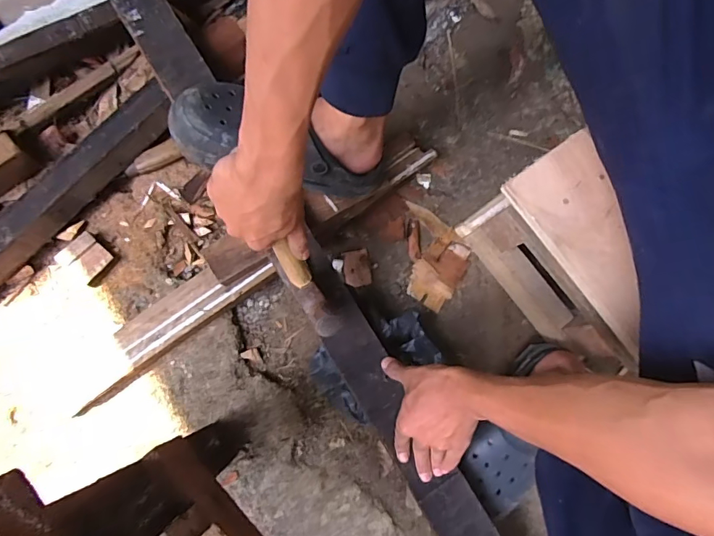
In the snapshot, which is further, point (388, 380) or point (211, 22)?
point (211, 22)

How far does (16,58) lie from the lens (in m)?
0.639

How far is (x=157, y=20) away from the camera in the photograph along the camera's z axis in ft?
2.066

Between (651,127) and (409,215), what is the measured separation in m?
0.417

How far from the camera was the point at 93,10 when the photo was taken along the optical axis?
0.670 m

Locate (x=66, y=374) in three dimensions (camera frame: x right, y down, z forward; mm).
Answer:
(-417, 153, 659)

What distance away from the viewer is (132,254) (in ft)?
2.235

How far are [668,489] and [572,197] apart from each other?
1.003 feet

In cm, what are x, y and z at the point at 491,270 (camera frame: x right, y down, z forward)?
(20.9, 0.4, 71.2)

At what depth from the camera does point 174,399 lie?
2.143 feet

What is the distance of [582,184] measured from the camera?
486 millimetres

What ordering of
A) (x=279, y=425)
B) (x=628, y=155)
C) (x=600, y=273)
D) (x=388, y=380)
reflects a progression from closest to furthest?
(x=628, y=155) < (x=600, y=273) < (x=388, y=380) < (x=279, y=425)

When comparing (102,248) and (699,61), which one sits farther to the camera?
(102,248)

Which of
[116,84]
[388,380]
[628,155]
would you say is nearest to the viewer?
[628,155]

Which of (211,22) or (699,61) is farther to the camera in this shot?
(211,22)

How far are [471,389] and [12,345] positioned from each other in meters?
0.649

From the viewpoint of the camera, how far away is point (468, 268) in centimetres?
72.3

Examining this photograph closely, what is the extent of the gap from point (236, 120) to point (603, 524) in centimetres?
52.4

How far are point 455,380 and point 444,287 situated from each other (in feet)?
0.895

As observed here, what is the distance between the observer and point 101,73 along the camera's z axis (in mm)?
719

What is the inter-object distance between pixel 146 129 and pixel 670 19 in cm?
63.9

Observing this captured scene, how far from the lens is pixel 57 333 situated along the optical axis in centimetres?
66.8

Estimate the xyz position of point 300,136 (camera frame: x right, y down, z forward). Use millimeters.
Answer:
(-42, -97, 340)
